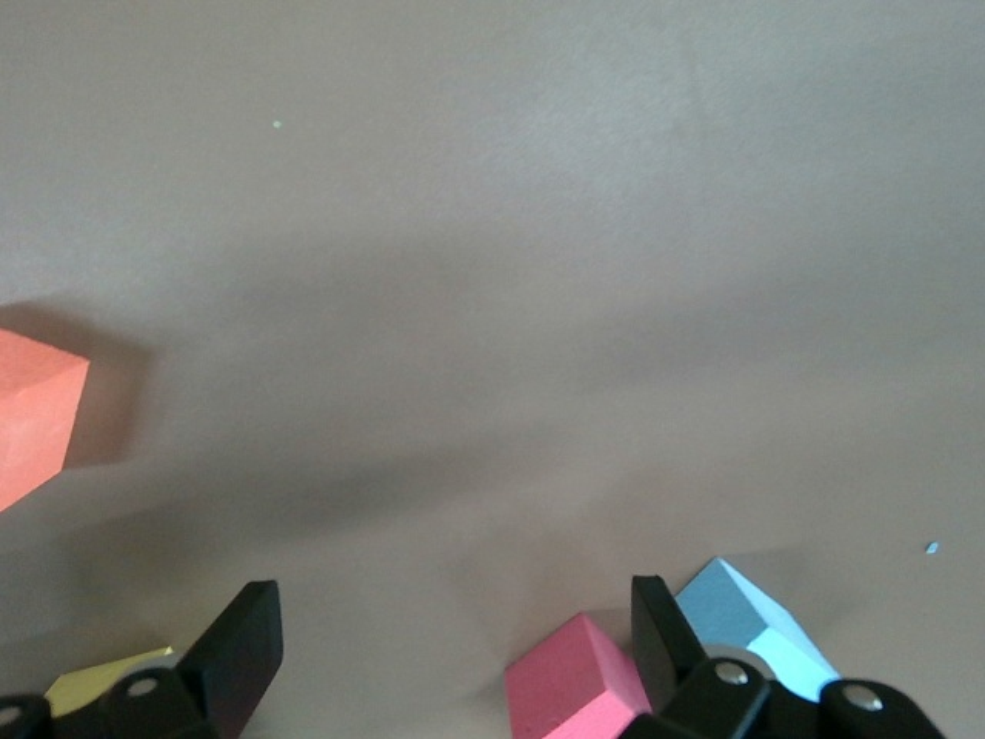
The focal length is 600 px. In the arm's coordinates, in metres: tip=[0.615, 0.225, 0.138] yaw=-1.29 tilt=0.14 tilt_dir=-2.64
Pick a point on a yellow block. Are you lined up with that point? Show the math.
Yellow block: pixel (77, 688)
Spot straight below the gripper: (462, 420)
Offset right in the image: about -0.207 m
Offset up in the image: about -0.139 m
Image right, in the arm's axes = (cos(yaw), sin(yaw)) = (cos(-1.29), sin(-1.29)) = (0.277, -0.961)
Image up, in the arm's axes = (-sin(yaw), cos(yaw)) = (0.961, 0.277)
Move = offset right * image right + offset up * image up = -0.207 * (0.277, -0.961) + (-0.139) * (0.961, 0.277) = (-0.191, 0.160) m
Goal = tip + move = (0.615, 0.225) + (-0.191, 0.160) = (0.424, 0.385) m
Distance to move = sqrt((-0.191)^2 + 0.160^2) = 0.249 m
Lined up (within 0.02 m)? 0.249 >= 0.02, so no
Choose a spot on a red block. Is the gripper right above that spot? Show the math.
Red block: pixel (42, 377)
Spot straight below the gripper: (462, 420)
Offset right in the image: about -0.179 m
Offset up in the image: about 0.035 m
Image right, in the arm's axes = (cos(yaw), sin(yaw)) = (cos(-1.29), sin(-1.29)) = (0.277, -0.961)
Image up, in the arm's axes = (-sin(yaw), cos(yaw)) = (0.961, 0.277)
Move = offset right * image right + offset up * image up = -0.179 * (0.277, -0.961) + 0.035 * (0.961, 0.277) = (-0.016, 0.182) m
Goal = tip + move = (0.615, 0.225) + (-0.016, 0.182) = (0.599, 0.407) m
Distance to move = sqrt((-0.016)^2 + 0.182^2) = 0.183 m
Lined up (within 0.02 m)? 0.183 >= 0.02, so no
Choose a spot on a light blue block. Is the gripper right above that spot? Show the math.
Light blue block: pixel (727, 608)
Spot straight below the gripper: (462, 420)
Offset right in the image: about 0.133 m
Offset up in the image: about -0.096 m
Image right, in the arm's axes = (cos(yaw), sin(yaw)) = (cos(-1.29), sin(-1.29)) = (0.277, -0.961)
Image up, in the arm's axes = (-sin(yaw), cos(yaw)) = (0.961, 0.277)
Move = offset right * image right + offset up * image up = 0.133 * (0.277, -0.961) + (-0.096) * (0.961, 0.277) = (-0.055, -0.154) m
Goal = tip + move = (0.615, 0.225) + (-0.055, -0.154) = (0.560, 0.071) m
Distance to move = sqrt((-0.055)^2 + (-0.154)^2) = 0.164 m
Lined up (within 0.02 m)? 0.164 >= 0.02, so no
